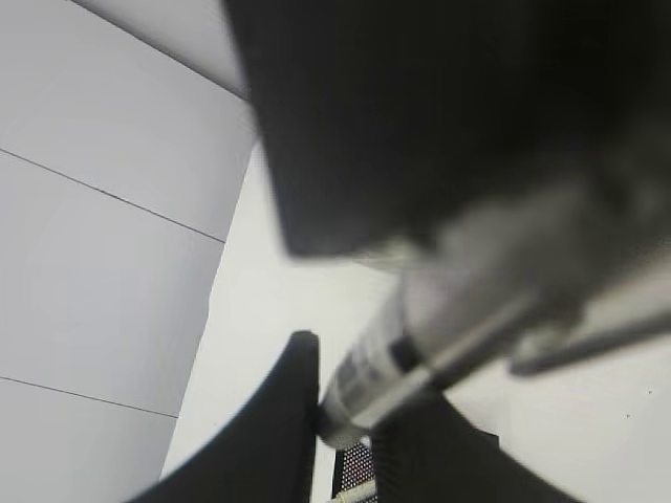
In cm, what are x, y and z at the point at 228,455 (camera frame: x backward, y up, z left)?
(-7.2, -3.1, 1.5)

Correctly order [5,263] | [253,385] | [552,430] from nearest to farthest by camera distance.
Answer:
1. [552,430]
2. [253,385]
3. [5,263]

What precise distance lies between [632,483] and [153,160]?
0.965m

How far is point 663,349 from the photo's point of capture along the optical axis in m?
0.347

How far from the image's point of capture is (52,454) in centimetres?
82.3

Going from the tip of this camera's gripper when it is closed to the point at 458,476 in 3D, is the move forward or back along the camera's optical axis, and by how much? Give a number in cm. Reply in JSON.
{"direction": "back", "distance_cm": 5.4}

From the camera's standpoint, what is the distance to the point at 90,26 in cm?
105.1

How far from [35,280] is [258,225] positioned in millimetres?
381

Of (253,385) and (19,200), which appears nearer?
(253,385)

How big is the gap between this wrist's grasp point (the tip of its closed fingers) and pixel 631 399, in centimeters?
31.3

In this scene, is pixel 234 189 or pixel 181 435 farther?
pixel 234 189

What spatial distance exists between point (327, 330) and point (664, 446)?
0.399 meters

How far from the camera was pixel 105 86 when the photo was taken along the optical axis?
3.389ft

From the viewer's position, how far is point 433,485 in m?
0.064

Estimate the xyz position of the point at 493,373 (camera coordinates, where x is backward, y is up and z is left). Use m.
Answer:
(-0.443, -0.120, -0.135)

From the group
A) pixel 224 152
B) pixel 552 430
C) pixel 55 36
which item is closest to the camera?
pixel 552 430

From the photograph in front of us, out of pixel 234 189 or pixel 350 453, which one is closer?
pixel 350 453

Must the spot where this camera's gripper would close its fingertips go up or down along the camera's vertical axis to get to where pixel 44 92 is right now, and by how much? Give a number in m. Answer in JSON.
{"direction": "up", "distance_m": 0.290}

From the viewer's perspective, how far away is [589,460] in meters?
0.356

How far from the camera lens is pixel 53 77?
97.3 cm

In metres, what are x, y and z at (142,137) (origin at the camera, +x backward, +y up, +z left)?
(-1.051, 0.194, 0.392)

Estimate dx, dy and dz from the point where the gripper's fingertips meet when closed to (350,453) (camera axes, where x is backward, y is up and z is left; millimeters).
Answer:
(-281, -138, -9)

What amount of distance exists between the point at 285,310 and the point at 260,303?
0.292ft

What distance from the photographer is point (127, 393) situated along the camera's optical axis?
35.82 inches

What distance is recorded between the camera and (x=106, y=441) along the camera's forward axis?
2.862 ft

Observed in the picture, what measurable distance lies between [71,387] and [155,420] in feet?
0.511

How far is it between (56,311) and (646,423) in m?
0.857
